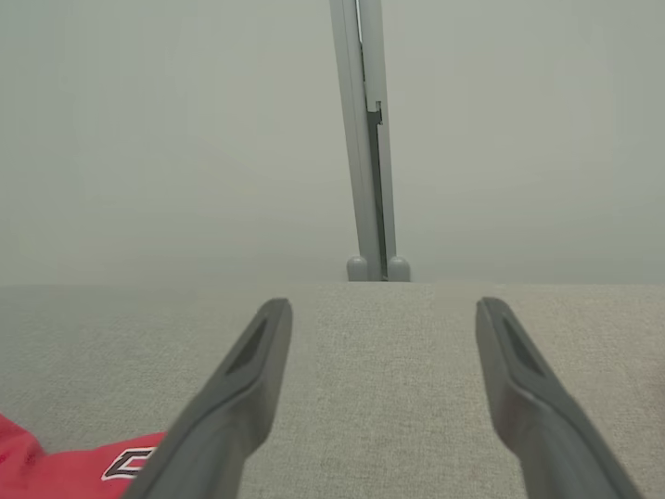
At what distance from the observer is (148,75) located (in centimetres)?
76.9

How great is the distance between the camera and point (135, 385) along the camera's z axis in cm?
36.0

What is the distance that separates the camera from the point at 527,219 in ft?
2.35

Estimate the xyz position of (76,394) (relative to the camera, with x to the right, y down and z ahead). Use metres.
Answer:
(-0.193, 0.110, 0.358)

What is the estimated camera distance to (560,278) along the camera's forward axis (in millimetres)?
743

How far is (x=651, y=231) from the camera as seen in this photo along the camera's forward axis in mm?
671

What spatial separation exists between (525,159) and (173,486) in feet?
2.33

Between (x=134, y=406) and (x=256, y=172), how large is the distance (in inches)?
20.65

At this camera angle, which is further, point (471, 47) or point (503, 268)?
point (503, 268)

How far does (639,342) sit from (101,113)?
2.785ft

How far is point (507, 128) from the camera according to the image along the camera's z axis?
66.4 centimetres

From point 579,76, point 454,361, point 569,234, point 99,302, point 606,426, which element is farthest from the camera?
point 569,234

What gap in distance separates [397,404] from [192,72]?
0.64m

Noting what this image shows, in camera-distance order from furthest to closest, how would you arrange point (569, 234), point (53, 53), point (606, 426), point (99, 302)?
point (53, 53)
point (569, 234)
point (99, 302)
point (606, 426)

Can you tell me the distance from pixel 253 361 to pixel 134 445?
0.719ft

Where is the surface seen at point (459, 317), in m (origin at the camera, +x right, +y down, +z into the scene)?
(0.111, 0.060, 0.395)

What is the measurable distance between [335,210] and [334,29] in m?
0.28

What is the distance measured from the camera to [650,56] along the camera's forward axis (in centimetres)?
57.6

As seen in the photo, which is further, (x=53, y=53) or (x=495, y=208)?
(x=53, y=53)

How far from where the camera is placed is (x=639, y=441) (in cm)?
24.9

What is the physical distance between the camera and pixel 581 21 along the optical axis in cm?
58.2

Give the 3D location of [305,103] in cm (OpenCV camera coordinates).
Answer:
(-4.2, -22.7, 72.9)

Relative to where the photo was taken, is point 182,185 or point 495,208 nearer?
point 495,208
